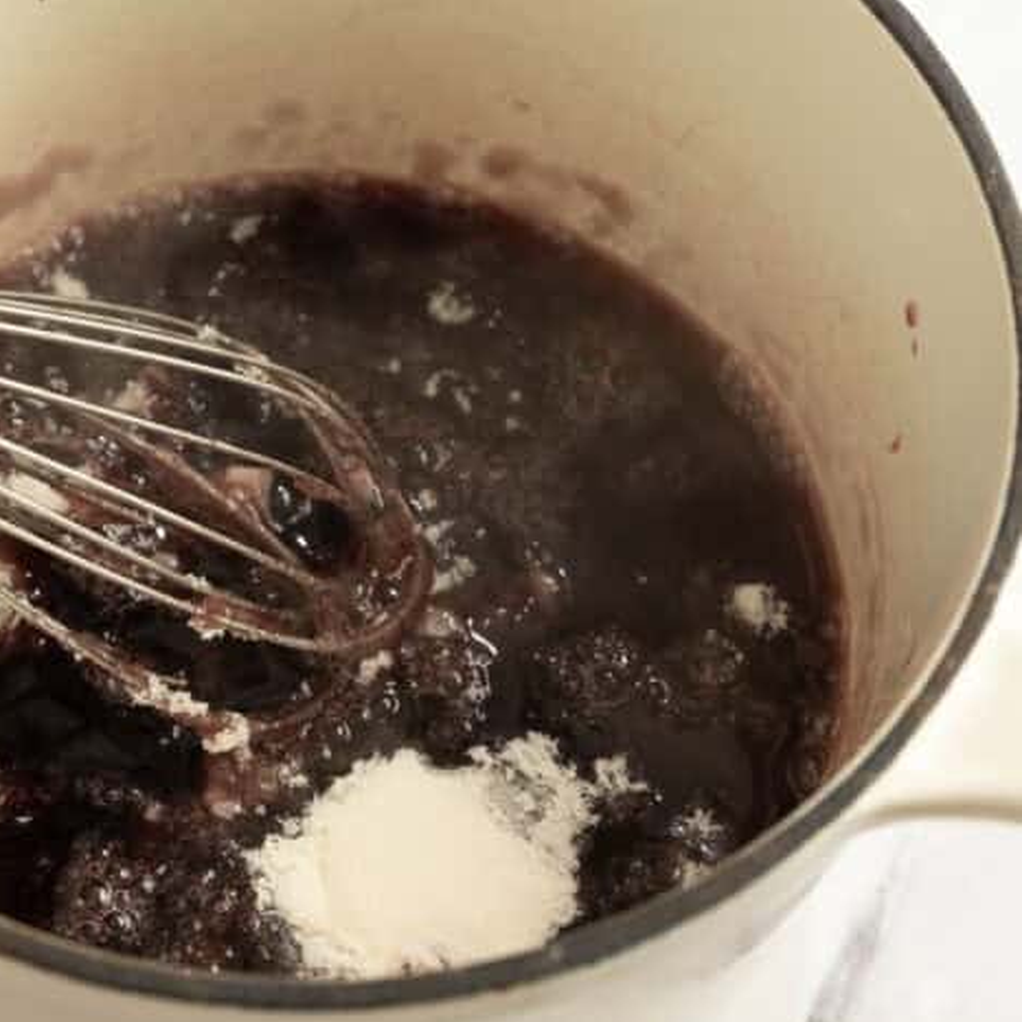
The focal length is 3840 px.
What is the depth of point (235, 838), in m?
0.51
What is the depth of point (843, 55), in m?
0.51
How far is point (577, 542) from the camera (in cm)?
53.9
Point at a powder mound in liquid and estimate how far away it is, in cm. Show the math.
Position in the image: (430, 862)
Edges: (264, 902), (591, 812)
Size in pixels = √((591 − 264)² + (902 − 812)²) = 339 px
Actual size ≈ 4.5 cm
Depth = focal length × actual size ÷ size in pixels = 3840 × 4.5 ÷ 339 = 51.0 cm
